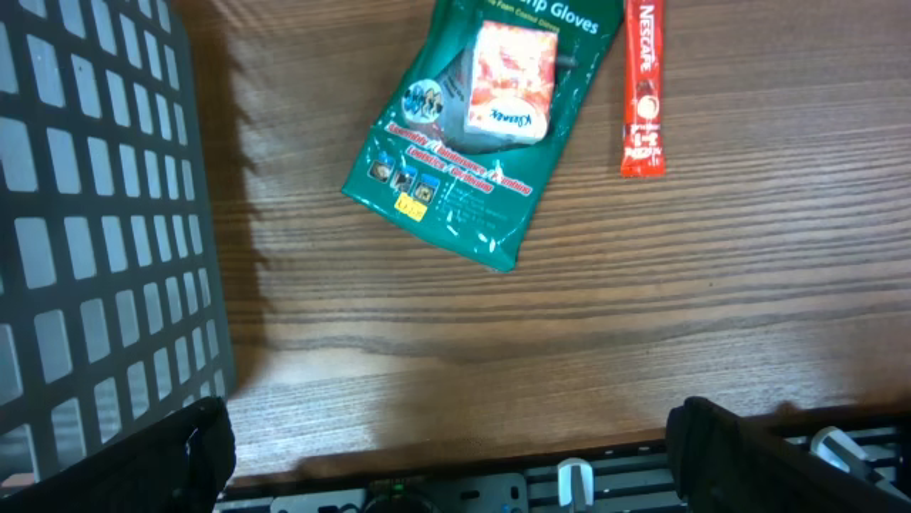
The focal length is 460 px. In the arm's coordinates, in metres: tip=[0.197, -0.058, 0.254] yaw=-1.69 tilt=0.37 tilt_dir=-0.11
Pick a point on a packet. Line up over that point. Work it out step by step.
Packet: pixel (473, 127)
Going straight down, the gripper lands at: (456, 272)
Gap right in the image ≈ 0.011 m
Gap up in the image ≈ 0.103 m
Image right, in the arm's axes = (cos(yaw), sin(yaw)) = (cos(-1.69), sin(-1.69)) = (-0.119, -0.993)
Image up, in the arm's axes = (-sin(yaw), cos(yaw)) = (0.993, -0.119)
Move = gap right * image right + gap up * image up = 0.011 * (-0.119, -0.993) + 0.103 * (0.993, -0.119) = (0.101, -0.023) m
Target = tip + move = (0.197, -0.058) + (0.101, -0.023) = (0.298, -0.081) m
Distance to move = sqrt(0.101^2 + (-0.023)^2) = 0.104 m
Lined up already (within 0.02 m)? 0.104 >= 0.02, so no
